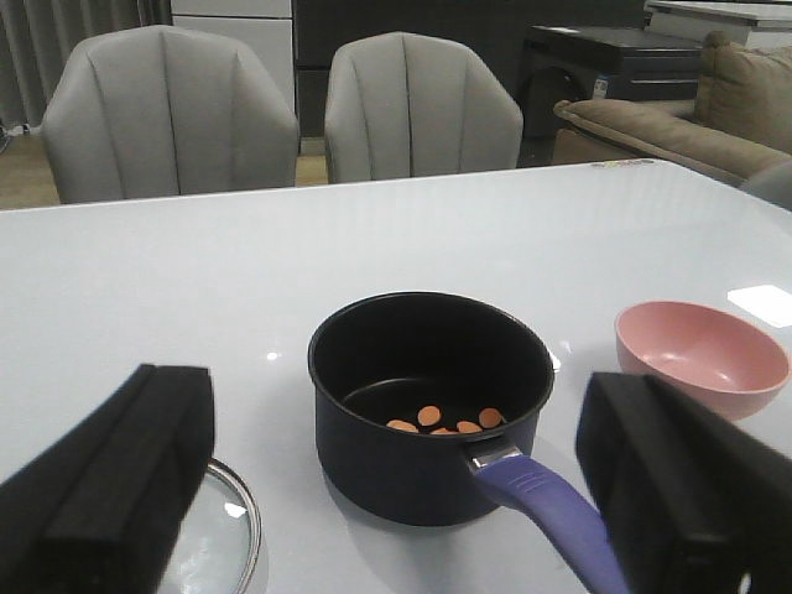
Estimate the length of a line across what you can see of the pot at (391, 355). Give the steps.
Real span ≈ 14.9 cm
Edges: (449, 524), (520, 323)
Span in pixels = √((520 - 449)² + (524 - 323)²) = 213 px
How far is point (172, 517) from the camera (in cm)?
8.6
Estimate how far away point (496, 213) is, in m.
0.888
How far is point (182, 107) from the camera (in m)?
1.290
